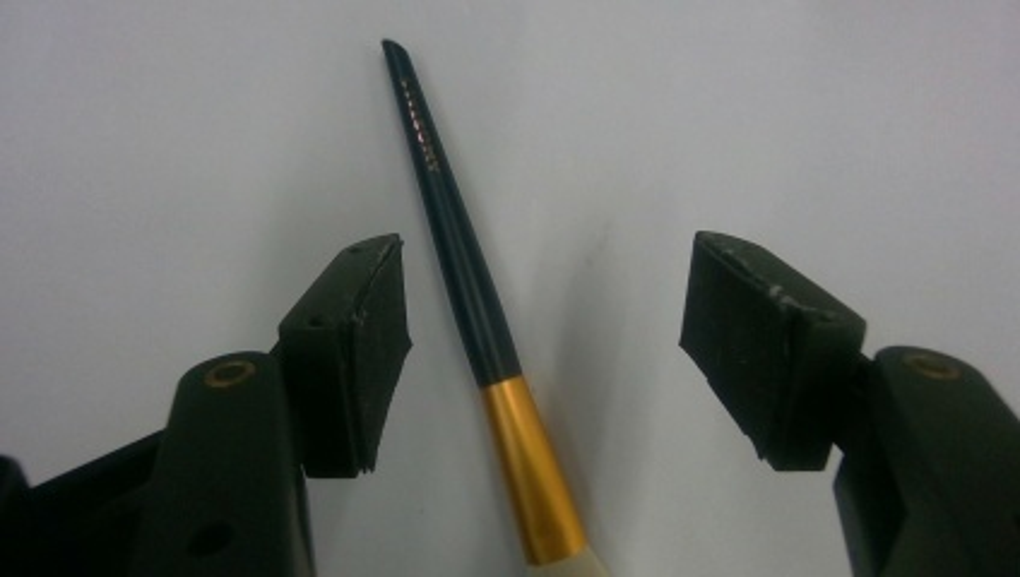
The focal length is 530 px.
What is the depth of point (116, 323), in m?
0.143
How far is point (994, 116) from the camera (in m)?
0.161
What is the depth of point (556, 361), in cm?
14.5
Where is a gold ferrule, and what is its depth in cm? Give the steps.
Pixel: (549, 530)
Opposite edges: (505, 479), (555, 462)
Apparent size = sqrt((555 - 505)^2 + (479 - 462)^2) = 53 px
Actual size: about 1.3 cm
Distance = focal length * actual size / apparent size = 530 * 1.3 / 53 = 13.0 cm
